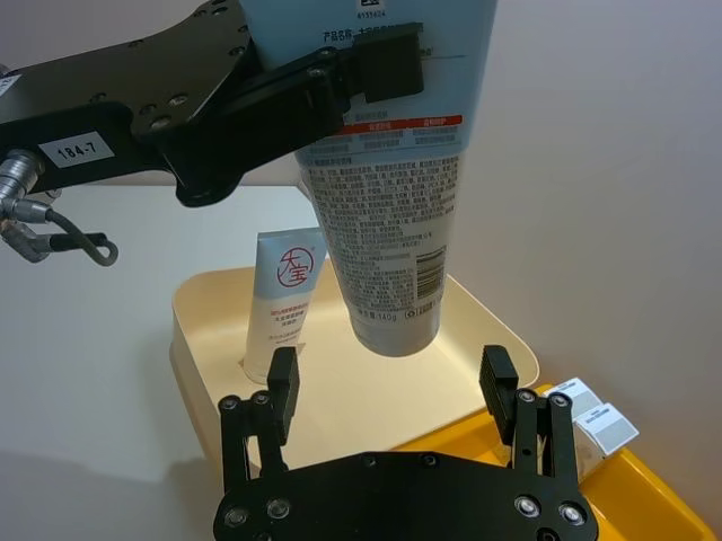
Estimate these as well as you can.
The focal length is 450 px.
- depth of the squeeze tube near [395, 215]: 6.4 inches
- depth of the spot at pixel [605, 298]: 16.9 inches
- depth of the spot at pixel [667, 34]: 14.4 inches
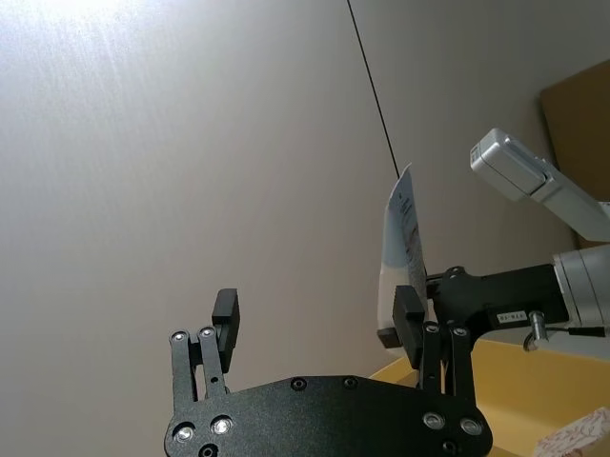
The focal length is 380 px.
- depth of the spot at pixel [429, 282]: 14.7 inches
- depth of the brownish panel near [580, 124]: 30.5 inches
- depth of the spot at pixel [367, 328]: 23.1 inches
